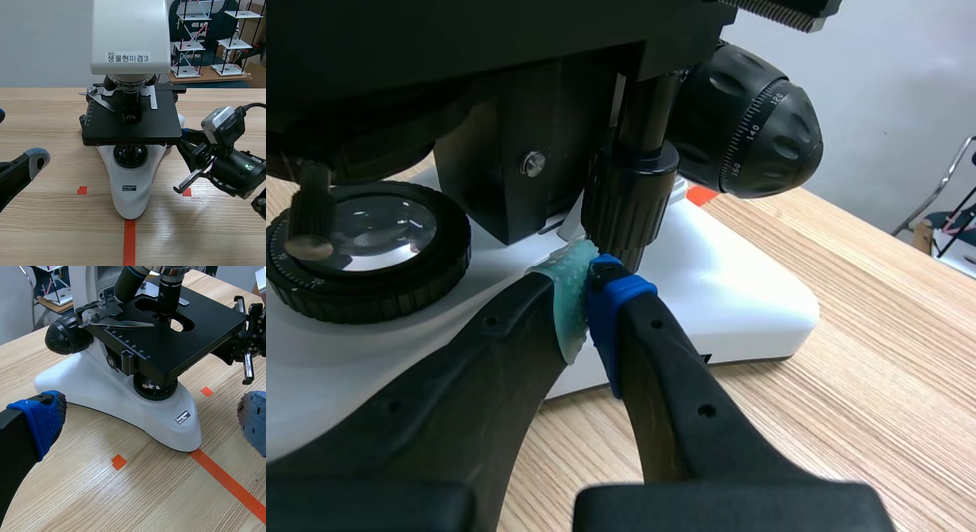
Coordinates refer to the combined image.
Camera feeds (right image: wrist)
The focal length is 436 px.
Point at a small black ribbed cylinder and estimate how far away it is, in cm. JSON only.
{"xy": [631, 204], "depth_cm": 13.2}
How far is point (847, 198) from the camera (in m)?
1.191
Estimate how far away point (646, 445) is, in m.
0.083
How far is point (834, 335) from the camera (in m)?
0.275
